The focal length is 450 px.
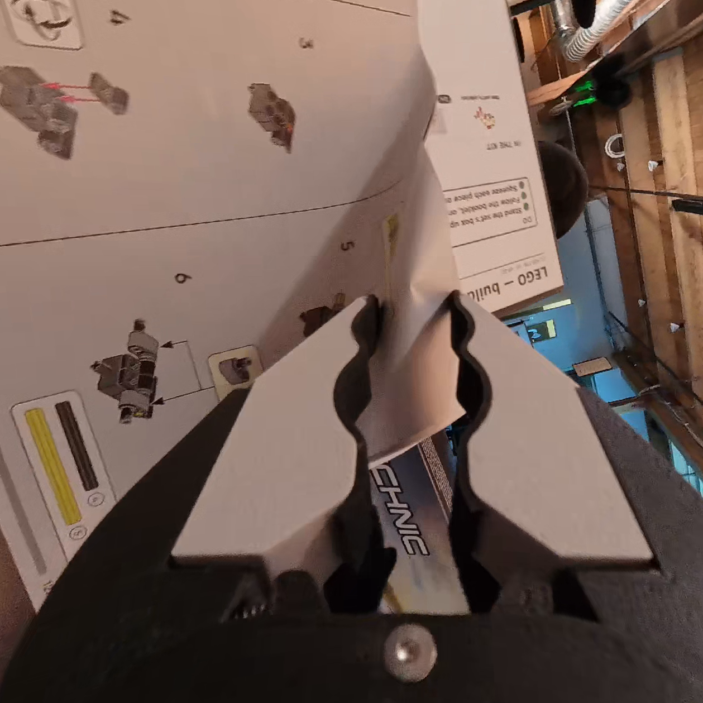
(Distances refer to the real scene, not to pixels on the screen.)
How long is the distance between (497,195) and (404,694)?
0.250 metres

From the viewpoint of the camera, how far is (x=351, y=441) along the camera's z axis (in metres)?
0.082

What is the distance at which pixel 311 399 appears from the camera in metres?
0.092

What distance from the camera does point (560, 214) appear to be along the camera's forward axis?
1.102 meters

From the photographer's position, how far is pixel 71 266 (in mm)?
159

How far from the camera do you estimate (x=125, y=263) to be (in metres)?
0.166

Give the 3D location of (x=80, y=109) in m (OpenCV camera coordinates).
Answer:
(-0.081, -0.075, 0.151)

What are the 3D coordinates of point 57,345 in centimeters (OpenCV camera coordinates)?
(-9.2, -0.2, 16.1)

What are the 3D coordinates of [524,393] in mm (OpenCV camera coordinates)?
(36, 8, 88)

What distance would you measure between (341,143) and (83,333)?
0.123 meters

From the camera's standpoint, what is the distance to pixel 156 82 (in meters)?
0.158

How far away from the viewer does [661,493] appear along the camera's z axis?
66mm

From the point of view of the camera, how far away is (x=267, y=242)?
0.613 ft

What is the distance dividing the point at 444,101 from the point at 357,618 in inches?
9.70

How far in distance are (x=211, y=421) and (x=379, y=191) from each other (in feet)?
0.500

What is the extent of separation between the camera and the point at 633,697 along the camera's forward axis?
43 millimetres
